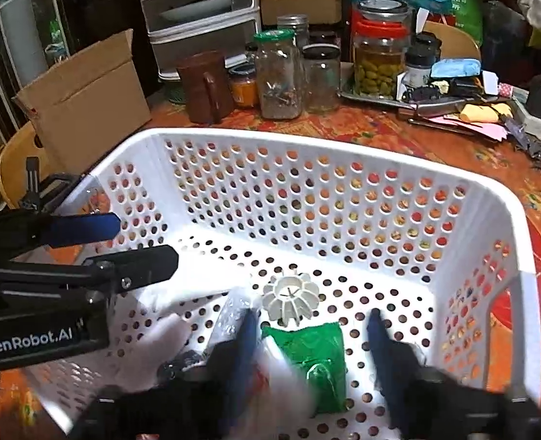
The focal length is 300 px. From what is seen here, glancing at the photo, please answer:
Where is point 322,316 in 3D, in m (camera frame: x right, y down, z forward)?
(0.040, 0.076, 0.224)

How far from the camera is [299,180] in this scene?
21.9cm

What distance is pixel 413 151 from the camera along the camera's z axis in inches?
14.85

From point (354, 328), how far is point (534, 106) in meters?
0.531

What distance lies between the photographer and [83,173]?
18.55 inches

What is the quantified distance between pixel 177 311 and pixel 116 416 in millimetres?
193

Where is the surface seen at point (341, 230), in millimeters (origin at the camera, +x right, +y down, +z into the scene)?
(56, 8, 232)

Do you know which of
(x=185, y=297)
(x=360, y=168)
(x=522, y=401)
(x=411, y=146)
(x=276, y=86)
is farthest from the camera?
(x=276, y=86)

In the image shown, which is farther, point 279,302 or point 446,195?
point 279,302

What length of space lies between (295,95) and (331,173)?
0.939ft

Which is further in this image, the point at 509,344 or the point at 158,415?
the point at 509,344

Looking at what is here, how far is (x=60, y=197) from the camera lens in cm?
39.0

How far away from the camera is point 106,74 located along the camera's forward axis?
1.419 ft

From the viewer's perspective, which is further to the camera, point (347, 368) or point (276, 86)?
point (276, 86)

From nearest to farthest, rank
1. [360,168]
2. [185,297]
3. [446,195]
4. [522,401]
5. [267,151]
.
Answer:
[522,401], [446,195], [360,168], [267,151], [185,297]

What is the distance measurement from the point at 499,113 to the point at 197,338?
0.534 m

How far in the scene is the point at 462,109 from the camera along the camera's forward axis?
37.9 centimetres

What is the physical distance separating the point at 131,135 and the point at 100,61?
17.0 centimetres

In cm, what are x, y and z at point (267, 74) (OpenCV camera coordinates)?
(-1.1, -22.0, 41.7)

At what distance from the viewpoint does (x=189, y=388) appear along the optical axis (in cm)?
7.4

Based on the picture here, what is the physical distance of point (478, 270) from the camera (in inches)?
6.05

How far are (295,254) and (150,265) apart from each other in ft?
0.513

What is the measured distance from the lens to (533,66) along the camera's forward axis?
1.860 ft
